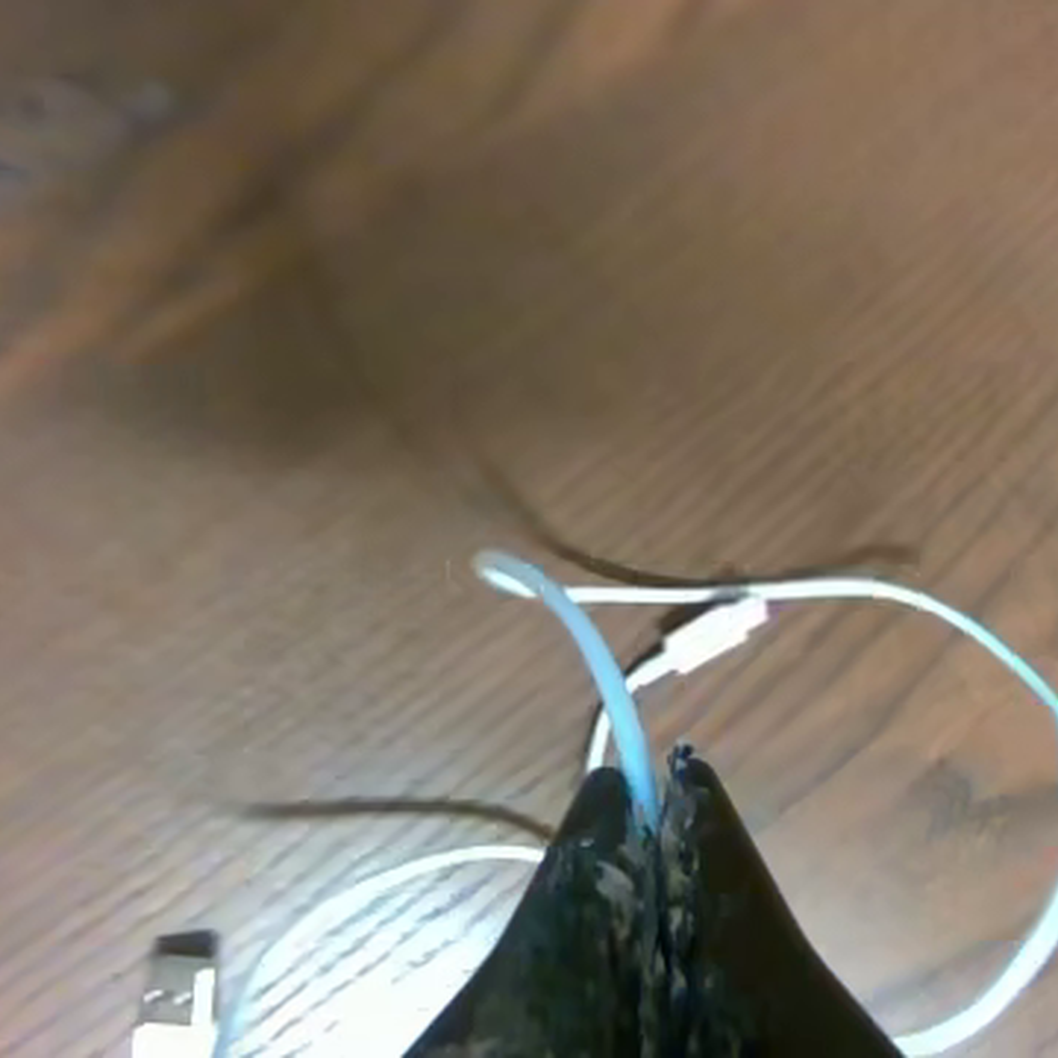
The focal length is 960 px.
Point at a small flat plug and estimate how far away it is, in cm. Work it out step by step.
Position in the image: (171, 985)
Opposite edges: (142, 993), (216, 993)
Apparent size = 216 - 142 = 74 px
Real size: about 1.4 cm
Distance from the camera = focal length * real size / apparent size = 960 * 1.4 / 74 = 18.2 cm
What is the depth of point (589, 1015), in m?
0.057
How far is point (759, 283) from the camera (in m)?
0.223
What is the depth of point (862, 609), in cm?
22.8
